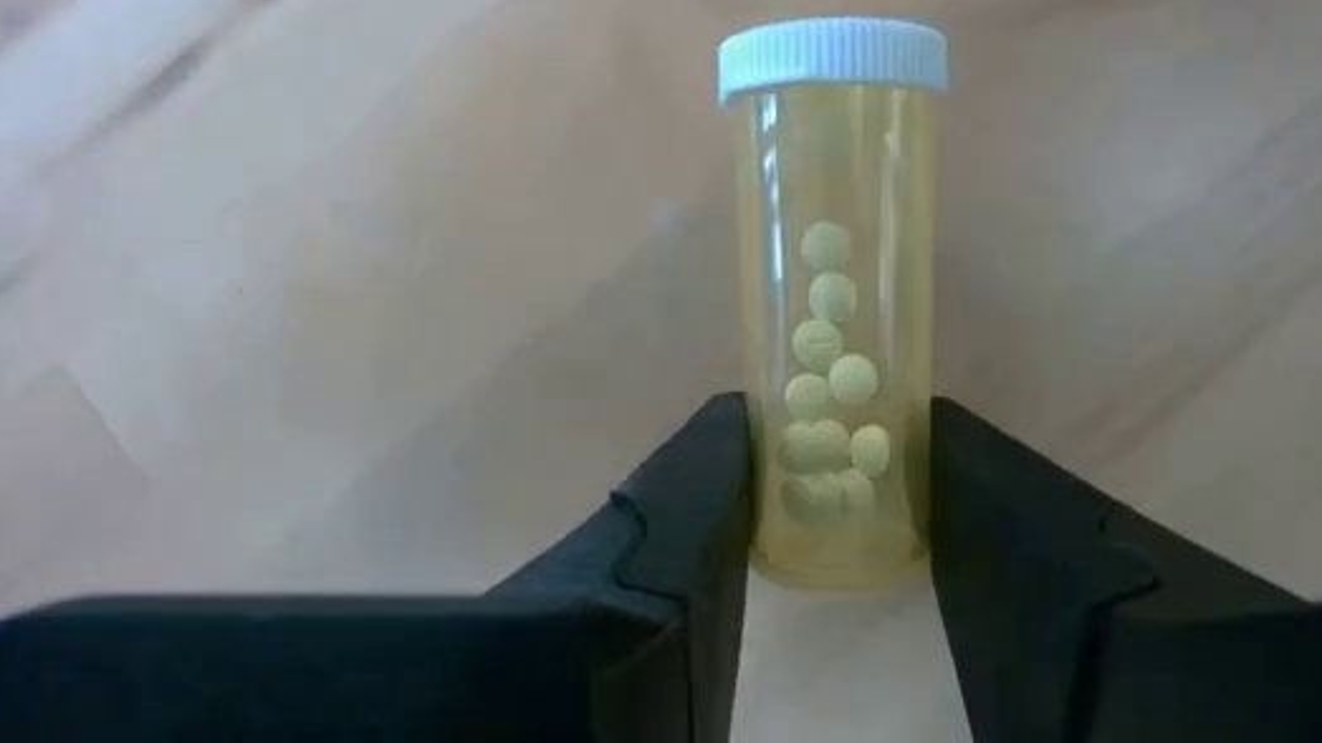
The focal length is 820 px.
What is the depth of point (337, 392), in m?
0.127
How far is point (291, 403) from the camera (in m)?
0.127
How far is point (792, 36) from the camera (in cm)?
9.1
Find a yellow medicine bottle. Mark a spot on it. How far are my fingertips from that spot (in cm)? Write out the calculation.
Where the fingertips would meet: pixel (850, 438), depth: about 11.0 cm
Yellow medicine bottle: pixel (832, 213), depth: about 9.4 cm
Forward = object depth - fingertip depth = 9.4 - 11.0 = -1.6 cm
Right of the fingertips: about -0.3 cm
Down from the fingertips: about -2.8 cm
Total distance = sqrt(forward^2 + right^2 + down^2) = sqrt((-1.6)^2 + (-0.3)^2 + (-2.8)^2) = 3.2 cm
